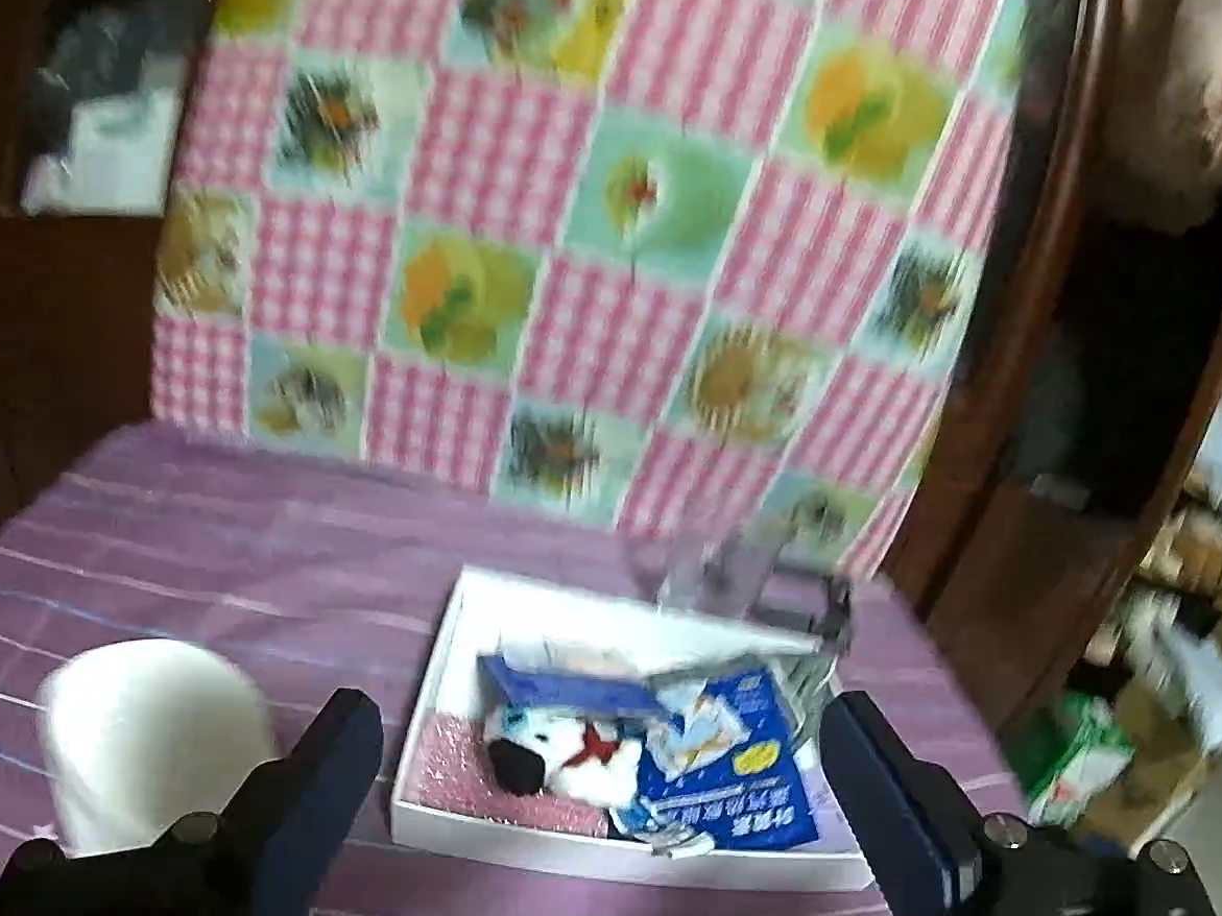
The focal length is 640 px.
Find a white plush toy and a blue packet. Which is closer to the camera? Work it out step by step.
White plush toy: at (564, 752), depth ≈ 29.3 cm
Blue packet: at (720, 771), depth ≈ 33.2 cm
Comparison: 29.3 < 33.2
Closer: white plush toy
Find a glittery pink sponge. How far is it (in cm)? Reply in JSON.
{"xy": [448, 776], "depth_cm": 30.0}
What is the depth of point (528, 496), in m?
0.59
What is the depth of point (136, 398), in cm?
51.4
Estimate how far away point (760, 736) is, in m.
0.34
